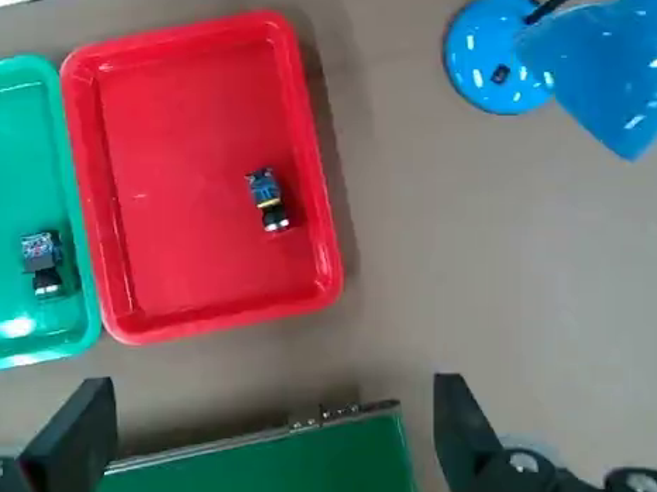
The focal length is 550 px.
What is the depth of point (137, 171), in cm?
61.9
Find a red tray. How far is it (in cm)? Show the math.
Position in the image: (176, 110)
Edges: (172, 29), (229, 325)
Span in pixels = √((229 − 172)² + (325 − 29)²) = 301 px
True span ≈ 32.7 cm
Depth = focal length × true span ÷ span in pixels = 550 × 32.7 ÷ 301 = 59.8 cm
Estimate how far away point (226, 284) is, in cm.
61.2
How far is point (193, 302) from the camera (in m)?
0.611
